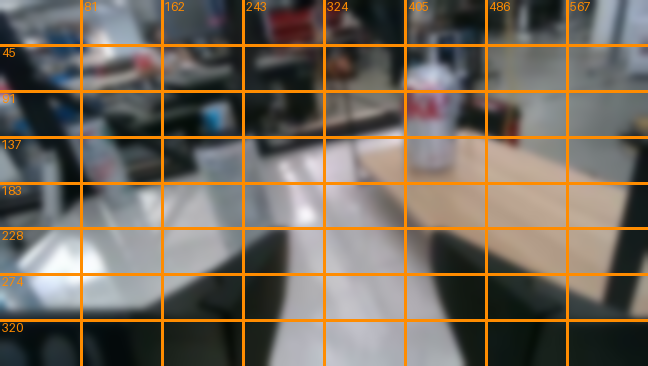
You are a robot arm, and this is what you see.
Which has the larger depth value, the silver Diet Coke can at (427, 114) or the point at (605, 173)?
Checking the silver Diet Coke can at (427, 114) against the point at (605, 173), the farther from the camera turns out to be the point at (605, 173).
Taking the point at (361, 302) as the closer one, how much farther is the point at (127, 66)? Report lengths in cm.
Taking the point at (361, 302) as the reference, the point at (127, 66) is farther away by 207.6 cm.
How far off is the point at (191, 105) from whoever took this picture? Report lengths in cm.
Along the camera's viewing axis, the point at (191, 105) is 112.6 cm out.
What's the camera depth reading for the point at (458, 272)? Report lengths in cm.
The point at (458, 272) has a depth from the camera of 8.6 cm.
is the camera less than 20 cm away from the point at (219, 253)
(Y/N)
N
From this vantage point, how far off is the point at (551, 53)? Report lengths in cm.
The distance between the lens and the point at (551, 53) is 494.5 cm.
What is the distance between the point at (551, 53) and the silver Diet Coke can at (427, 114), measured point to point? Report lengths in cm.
The distance separating the point at (551, 53) and the silver Diet Coke can at (427, 114) is roughly 583.5 cm.
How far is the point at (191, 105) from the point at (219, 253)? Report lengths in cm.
Straight-line distance, the point at (191, 105) to the point at (219, 253): 83.0 cm.
